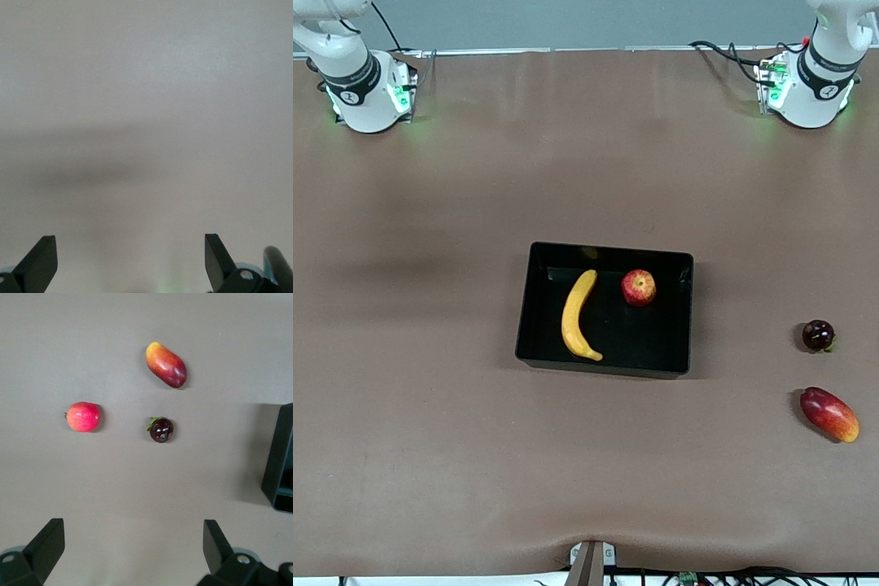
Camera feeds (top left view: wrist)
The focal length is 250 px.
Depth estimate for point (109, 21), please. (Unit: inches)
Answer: It's about 21 inches away.
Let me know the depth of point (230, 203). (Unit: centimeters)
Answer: Looks like 61 centimeters.
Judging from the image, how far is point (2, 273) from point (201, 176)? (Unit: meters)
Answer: The distance is about 0.52 meters.
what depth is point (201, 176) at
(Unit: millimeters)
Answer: Around 593 millimeters.
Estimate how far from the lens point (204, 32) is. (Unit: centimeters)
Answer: Close to 53 centimeters.
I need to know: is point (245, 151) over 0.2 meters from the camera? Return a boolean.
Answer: true
